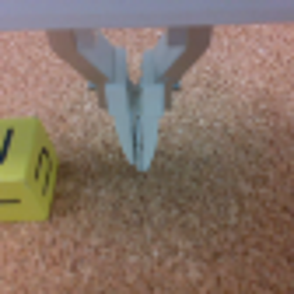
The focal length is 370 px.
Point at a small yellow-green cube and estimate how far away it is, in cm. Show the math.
Position in the image: (29, 162)
Opposite edges: (29, 120), (29, 218)
Size in pixels = 218 − 120 = 98 px
True size ≈ 4.4 cm
Distance from the camera = focal length × true size ÷ size in pixels = 370 × 4.4 ÷ 98 = 16.6 cm
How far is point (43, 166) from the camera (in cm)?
17.0
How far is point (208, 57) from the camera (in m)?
0.24
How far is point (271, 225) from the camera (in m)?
0.16
